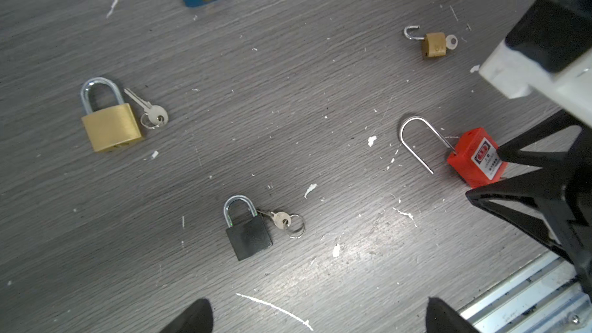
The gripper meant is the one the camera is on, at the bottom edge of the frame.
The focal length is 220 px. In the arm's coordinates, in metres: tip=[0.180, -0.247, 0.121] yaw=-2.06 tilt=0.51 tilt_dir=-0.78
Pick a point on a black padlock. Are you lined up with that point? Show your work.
Black padlock: pixel (249, 234)
Spot straight below the gripper: (295, 248)
Error right in the image ≈ -0.040 m
Error up in the image ≈ 0.016 m
Image right, in the arm's axes = (cos(yaw), sin(yaw)) = (cos(-2.06), sin(-2.06)) = (-0.470, -0.883)
Image up, in the arm's axes = (-sin(yaw), cos(yaw)) = (0.883, -0.470)
Move = error right × image right + error up × image up = -0.040 × (-0.470, -0.883) + 0.016 × (0.883, -0.470) = (0.033, 0.028) m
New position = tip + move = (0.180, -0.247) + (0.033, 0.028) = (0.213, -0.219) m
Distance to move = √(0.033² + 0.028²) = 0.043 m
Lined up (within 0.02 m)? 0.043 ≥ 0.02, so no
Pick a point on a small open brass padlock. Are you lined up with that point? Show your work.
Small open brass padlock: pixel (434, 45)
Spot straight below the gripper: (295, 248)
Error right in the image ≈ 0.134 m
Error up in the image ≈ 0.181 m
Image right, in the arm's axes = (cos(yaw), sin(yaw)) = (cos(-2.06), sin(-2.06)) = (-0.470, -0.883)
Image up, in the arm's axes = (-sin(yaw), cos(yaw)) = (0.883, -0.470)
Move = error right × image right + error up × image up = 0.134 × (-0.470, -0.883) + 0.181 × (0.883, -0.470) = (0.097, -0.203) m
New position = tip + move = (0.180, -0.247) + (0.097, -0.203) = (0.277, -0.450) m
Distance to move = √(0.097² + (-0.203)²) = 0.225 m
Lined up (within 0.02 m)? 0.225 ≥ 0.02, so no
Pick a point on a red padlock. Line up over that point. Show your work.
Red padlock: pixel (477, 157)
Spot straight below the gripper: (295, 248)
Error right in the image ≈ 0.172 m
Error up in the image ≈ 0.079 m
Image right, in the arm's axes = (cos(yaw), sin(yaw)) = (cos(-2.06), sin(-2.06)) = (-0.470, -0.883)
Image up, in the arm's axes = (-sin(yaw), cos(yaw)) = (0.883, -0.470)
Move = error right × image right + error up × image up = 0.172 × (-0.470, -0.883) + 0.079 × (0.883, -0.470) = (-0.011, -0.189) m
New position = tip + move = (0.180, -0.247) + (-0.011, -0.189) = (0.169, -0.436) m
Distance to move = √((-0.011)² + (-0.189)²) = 0.189 m
Lined up already (within 0.02 m)? 0.189 ≥ 0.02, so no
